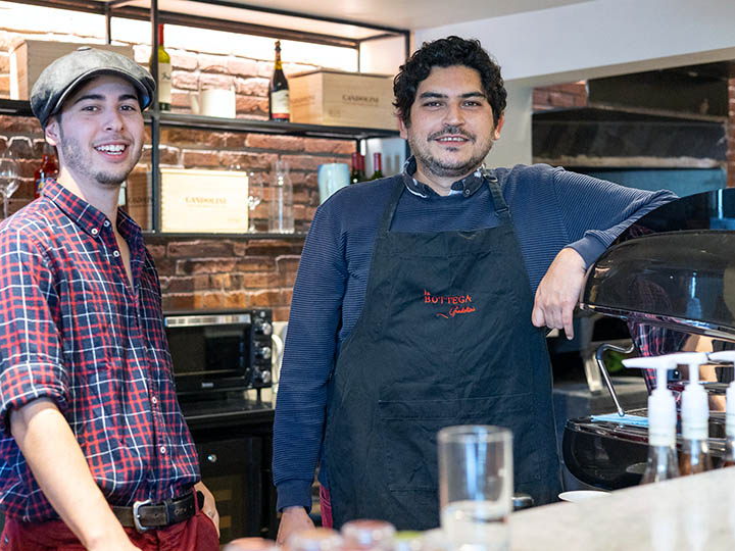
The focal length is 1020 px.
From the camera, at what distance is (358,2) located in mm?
4023

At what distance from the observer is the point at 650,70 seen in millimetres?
4657

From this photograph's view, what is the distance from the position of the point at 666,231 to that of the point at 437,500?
28.0 inches

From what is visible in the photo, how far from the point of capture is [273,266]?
4.54m

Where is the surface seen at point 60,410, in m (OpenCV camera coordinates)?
(-0.50, 0.22, 1.65)

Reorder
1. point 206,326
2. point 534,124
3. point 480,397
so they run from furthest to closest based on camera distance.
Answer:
point 534,124 → point 206,326 → point 480,397

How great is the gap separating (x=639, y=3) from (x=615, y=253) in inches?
97.5

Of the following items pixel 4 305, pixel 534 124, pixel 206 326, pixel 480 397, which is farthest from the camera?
pixel 534 124

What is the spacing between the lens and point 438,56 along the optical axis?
2.30m

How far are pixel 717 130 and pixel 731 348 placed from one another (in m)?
4.05

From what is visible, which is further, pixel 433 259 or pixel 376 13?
pixel 376 13

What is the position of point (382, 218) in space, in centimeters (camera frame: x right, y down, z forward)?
(3, -13, 226)

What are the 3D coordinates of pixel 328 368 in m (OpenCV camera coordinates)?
(-0.09, 0.21, 2.25)

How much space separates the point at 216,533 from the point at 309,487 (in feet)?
0.97

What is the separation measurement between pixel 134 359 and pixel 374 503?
0.63m

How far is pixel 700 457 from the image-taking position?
1304 mm

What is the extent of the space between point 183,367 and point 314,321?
5.04 ft

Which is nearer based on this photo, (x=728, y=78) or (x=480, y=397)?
(x=480, y=397)

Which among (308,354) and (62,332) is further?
(308,354)

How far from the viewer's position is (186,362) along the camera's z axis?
3657mm

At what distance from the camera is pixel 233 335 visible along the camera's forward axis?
149 inches

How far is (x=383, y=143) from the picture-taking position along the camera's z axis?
15.5ft

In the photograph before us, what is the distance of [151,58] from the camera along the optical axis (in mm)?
3830
